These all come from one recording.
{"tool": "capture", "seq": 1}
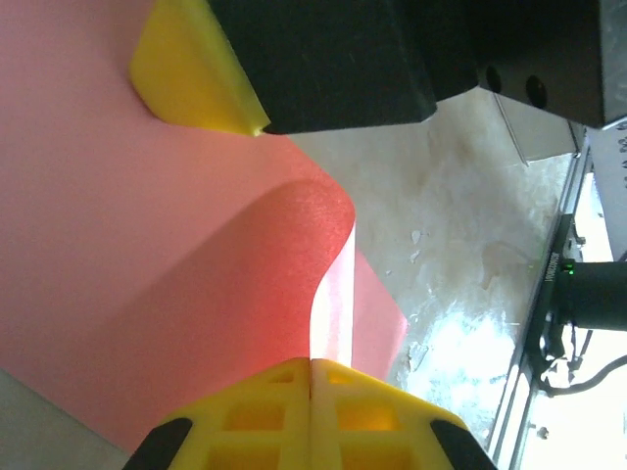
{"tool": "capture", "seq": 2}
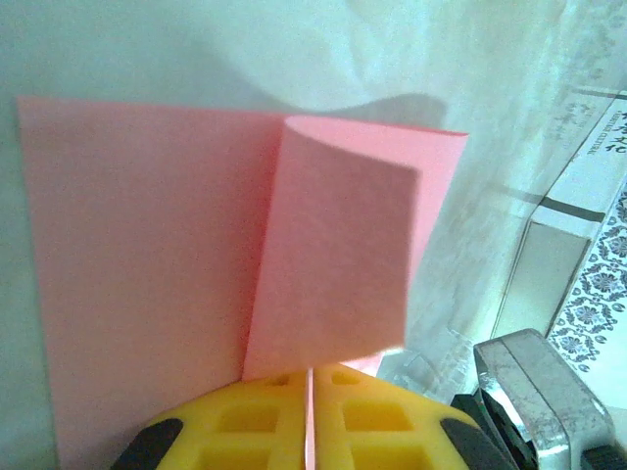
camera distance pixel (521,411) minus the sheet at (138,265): 63 millimetres
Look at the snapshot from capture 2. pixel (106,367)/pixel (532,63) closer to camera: pixel (106,367)
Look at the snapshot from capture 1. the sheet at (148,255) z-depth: 99 millimetres
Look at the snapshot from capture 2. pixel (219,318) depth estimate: 68 millimetres
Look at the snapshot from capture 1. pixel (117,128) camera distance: 96 millimetres
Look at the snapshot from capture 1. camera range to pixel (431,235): 206 millimetres
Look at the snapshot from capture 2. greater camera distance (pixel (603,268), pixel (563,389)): pixel (603,268)
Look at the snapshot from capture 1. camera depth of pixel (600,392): 492 millimetres
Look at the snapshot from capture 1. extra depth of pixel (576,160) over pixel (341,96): 425 millimetres
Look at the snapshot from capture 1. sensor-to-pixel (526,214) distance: 329 millimetres
